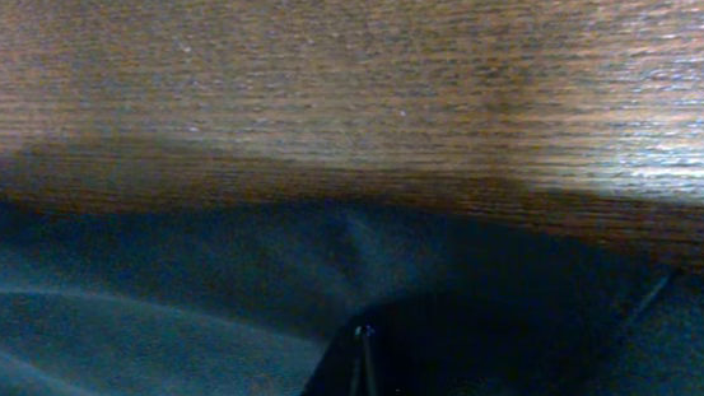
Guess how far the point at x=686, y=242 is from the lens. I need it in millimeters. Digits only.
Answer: 70
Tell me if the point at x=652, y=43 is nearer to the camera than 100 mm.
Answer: yes
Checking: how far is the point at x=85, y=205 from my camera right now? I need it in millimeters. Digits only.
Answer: 119
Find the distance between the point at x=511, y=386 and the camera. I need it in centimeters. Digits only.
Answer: 8.7
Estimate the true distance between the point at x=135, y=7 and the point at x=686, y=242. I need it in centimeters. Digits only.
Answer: 12.2
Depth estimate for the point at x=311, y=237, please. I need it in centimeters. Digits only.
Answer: 9.4
